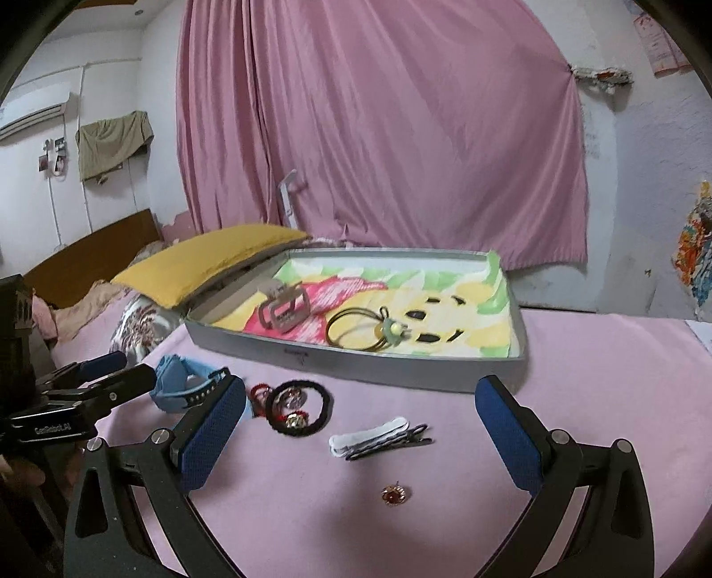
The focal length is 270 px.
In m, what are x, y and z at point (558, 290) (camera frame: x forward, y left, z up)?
(1.152, -1.045, 0.050)

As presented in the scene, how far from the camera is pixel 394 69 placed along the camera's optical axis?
91.5cm

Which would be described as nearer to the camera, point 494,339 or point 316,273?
point 494,339

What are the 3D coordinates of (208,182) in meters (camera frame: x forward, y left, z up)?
(1.562, 1.030, 0.813)

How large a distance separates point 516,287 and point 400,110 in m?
1.04

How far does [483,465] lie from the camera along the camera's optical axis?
0.14 metres

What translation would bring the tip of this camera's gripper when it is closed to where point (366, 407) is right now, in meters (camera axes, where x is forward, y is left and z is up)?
(0.067, -0.005, -0.045)

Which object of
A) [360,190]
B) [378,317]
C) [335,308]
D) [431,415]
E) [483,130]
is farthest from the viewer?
[360,190]

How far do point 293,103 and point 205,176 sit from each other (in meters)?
0.84

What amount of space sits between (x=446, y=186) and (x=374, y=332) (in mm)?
1112

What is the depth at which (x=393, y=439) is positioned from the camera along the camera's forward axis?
16.2 centimetres

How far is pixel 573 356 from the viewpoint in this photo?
0.20m

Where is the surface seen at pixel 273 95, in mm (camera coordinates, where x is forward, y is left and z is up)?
(1150, 472, 1137)

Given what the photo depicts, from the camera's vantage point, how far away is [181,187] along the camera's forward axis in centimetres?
173.2

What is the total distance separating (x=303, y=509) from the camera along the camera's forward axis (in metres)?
0.13

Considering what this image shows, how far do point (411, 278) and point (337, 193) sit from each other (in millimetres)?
1115

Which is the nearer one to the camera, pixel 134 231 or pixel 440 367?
pixel 440 367

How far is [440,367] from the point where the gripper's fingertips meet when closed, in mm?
78

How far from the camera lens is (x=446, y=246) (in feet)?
4.21

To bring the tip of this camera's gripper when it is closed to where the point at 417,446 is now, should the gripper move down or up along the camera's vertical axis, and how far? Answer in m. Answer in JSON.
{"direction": "down", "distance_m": 0.061}

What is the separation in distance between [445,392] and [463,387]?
1.6 centimetres

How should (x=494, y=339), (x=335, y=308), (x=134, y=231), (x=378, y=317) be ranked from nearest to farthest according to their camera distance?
(x=494, y=339) → (x=378, y=317) → (x=335, y=308) → (x=134, y=231)

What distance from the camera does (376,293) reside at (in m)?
0.35

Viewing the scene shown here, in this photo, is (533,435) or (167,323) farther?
(167,323)

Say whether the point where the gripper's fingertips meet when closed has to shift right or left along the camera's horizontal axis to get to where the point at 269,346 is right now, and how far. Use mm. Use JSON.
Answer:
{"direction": "left", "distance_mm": 78}

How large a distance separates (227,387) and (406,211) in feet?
4.29

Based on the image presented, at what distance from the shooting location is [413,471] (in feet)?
0.47
